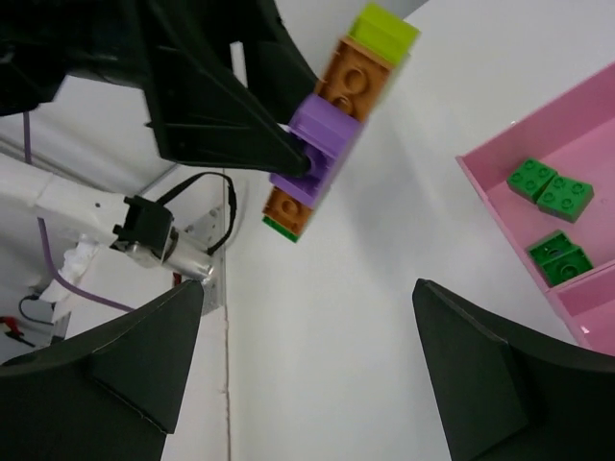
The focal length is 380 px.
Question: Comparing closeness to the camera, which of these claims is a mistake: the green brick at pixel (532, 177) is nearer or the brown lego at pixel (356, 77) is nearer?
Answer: the green brick is nearer

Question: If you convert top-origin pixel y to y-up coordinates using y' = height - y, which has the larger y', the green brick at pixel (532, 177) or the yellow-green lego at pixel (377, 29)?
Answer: the yellow-green lego

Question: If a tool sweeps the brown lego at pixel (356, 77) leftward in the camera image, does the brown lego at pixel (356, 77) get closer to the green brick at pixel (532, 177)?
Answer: no

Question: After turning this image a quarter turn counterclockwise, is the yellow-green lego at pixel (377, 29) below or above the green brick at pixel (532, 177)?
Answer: below

